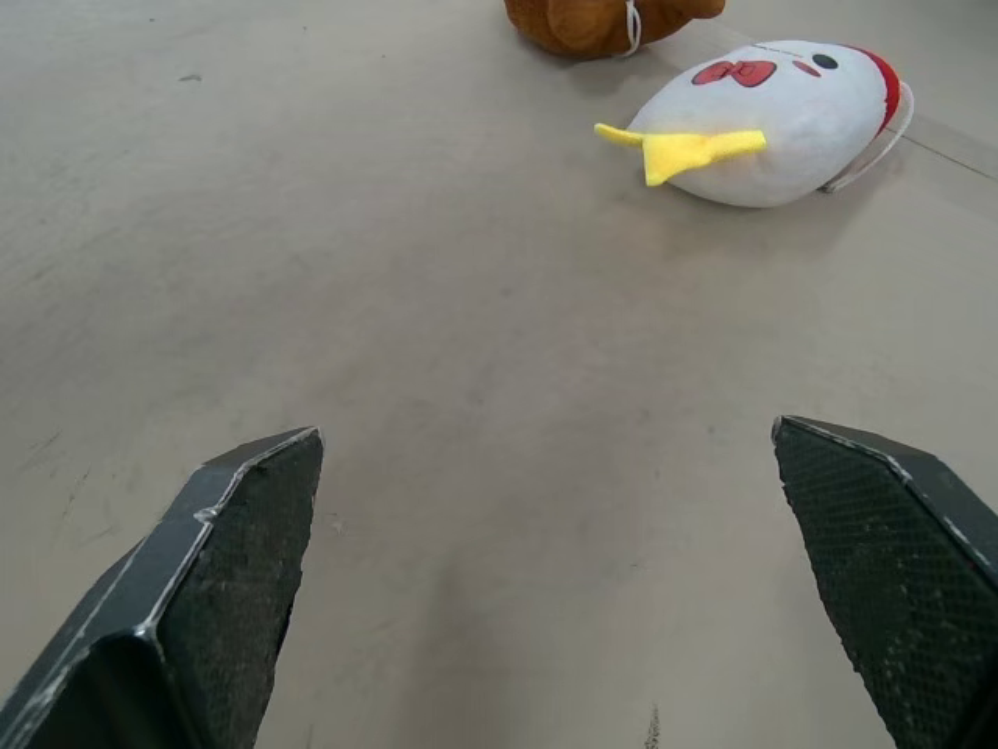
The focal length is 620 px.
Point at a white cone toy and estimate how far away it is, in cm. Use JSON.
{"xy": [766, 122], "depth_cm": 19.4}
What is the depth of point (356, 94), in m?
0.250
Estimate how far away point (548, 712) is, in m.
0.122
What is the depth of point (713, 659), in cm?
12.8
